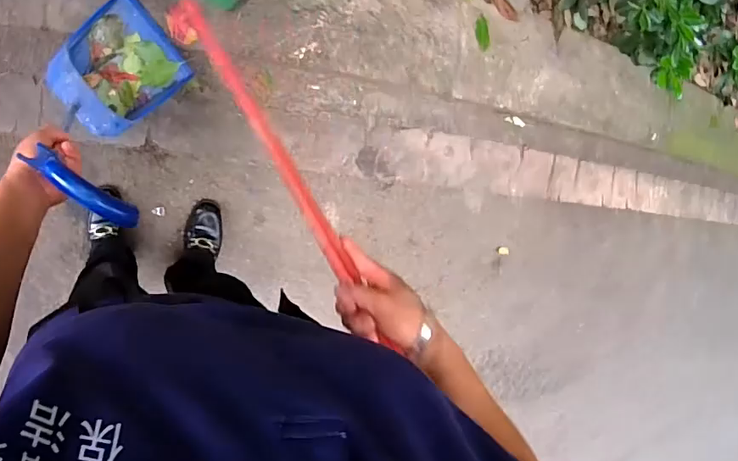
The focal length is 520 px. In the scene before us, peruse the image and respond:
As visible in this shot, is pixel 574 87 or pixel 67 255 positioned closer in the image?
pixel 67 255

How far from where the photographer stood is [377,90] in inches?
49.24

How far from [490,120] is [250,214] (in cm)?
70.0

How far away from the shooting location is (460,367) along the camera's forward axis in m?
0.467

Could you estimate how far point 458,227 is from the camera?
1.457m

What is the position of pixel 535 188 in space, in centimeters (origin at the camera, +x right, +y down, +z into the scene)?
(51.1, -11.7, 154.3)

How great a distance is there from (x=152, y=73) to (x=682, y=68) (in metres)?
1.104

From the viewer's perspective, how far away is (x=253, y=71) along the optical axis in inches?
44.15

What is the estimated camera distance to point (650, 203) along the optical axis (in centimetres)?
185.2

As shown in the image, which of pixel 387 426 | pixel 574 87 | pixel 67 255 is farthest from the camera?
pixel 574 87

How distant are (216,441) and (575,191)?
1.608 meters

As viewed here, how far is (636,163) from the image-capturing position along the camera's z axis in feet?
5.703

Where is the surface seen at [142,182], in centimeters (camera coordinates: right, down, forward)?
(-49.7, -10.1, 107.6)

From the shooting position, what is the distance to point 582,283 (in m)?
1.729

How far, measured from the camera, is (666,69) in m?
0.894

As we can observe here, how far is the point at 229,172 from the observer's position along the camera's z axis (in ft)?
3.833

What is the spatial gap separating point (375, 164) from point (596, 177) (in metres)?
0.834

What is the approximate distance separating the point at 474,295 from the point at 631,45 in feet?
2.777

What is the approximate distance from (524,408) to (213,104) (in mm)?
1585

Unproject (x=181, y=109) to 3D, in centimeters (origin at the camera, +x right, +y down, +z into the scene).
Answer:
(-41.6, -26.8, 109.0)

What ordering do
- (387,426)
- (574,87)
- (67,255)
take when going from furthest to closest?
(574,87) → (67,255) → (387,426)

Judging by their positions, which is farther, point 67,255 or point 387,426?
point 67,255
